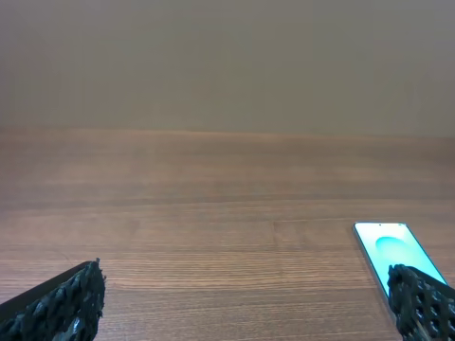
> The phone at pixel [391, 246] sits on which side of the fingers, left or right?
I'm going with right.
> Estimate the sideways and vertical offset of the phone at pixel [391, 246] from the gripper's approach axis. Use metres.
Go 0.161 metres right and 0.163 metres down.
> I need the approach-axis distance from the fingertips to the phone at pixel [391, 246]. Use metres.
Roughly 0.210 metres.
